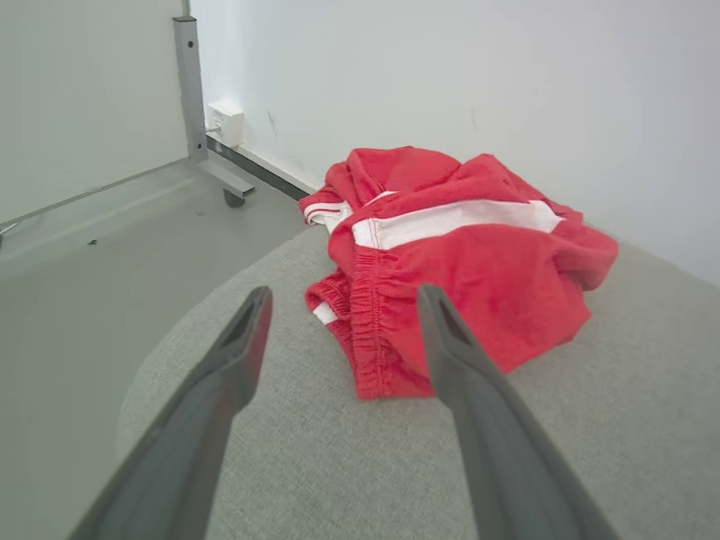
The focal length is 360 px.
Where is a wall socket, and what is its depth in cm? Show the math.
Pixel: (226, 121)
Endpoints: (225, 102), (225, 145)
Apparent size = 145 − 102 = 43 px
Actual size ≈ 10.3 cm
Depth = focal length × actual size / apparent size = 360 × 10.3 / 43 = 86.2 cm
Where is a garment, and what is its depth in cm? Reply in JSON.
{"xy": [439, 222], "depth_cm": 24.1}
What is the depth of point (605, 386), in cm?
25.3
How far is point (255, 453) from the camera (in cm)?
21.0
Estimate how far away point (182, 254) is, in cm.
79.3
